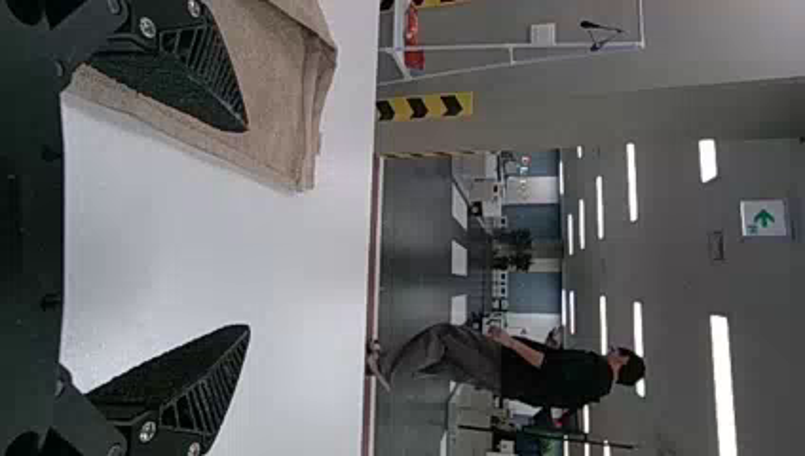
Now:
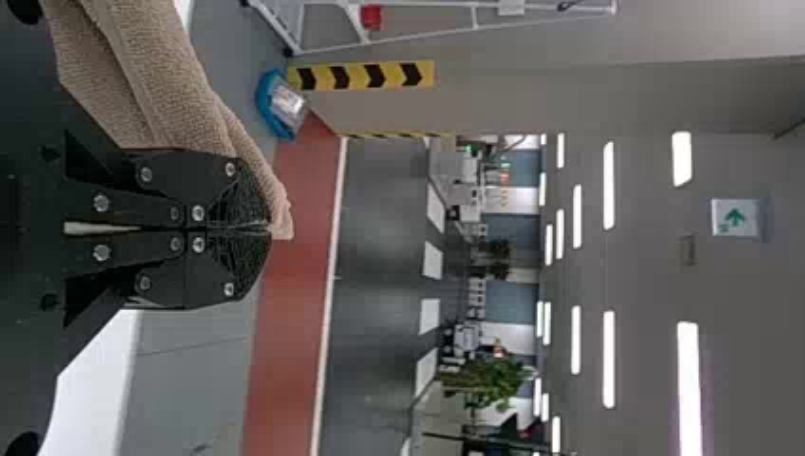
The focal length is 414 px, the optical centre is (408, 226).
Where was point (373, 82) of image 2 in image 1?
[415, 114]
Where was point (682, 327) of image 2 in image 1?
[715, 320]
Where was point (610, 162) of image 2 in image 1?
[632, 156]
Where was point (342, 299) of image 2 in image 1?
[386, 307]
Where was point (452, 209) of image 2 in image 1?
[474, 206]
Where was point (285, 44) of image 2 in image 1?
hidden
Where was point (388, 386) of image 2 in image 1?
[426, 383]
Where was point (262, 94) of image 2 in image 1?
hidden
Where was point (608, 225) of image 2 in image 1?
[632, 217]
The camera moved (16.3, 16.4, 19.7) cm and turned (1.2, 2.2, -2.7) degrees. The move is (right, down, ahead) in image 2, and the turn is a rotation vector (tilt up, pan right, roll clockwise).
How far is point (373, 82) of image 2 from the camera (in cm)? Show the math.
In image 1: (415, 114)
Lens distortion: small
With the camera's turn undone = (415, 114) rotated by (-1.2, -2.2, 2.7) degrees = (404, 123)
Shift in y = 123 − 82 = 41 px
Pixels from centre = 123 − 226 = -103 px
Depth = (focal length × move down − pixels from centre × move ahead) / shift = (414 × 16.4 − (-103) × 19.7) / 41 = (6789.6 − (-2029.1)) / 41 = 8818.7 / 41 = 215.1 cm
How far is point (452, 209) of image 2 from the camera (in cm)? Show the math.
In image 1: (474, 206)
Lens distortion: small
With the camera's turn undone = (474, 206) rotated by (-1.2, -2.2, 2.7) degrees = (458, 218)
Shift in y = 218 − 209 = 9 px, too small to triangulate
Depth ≈ 906.8 cm
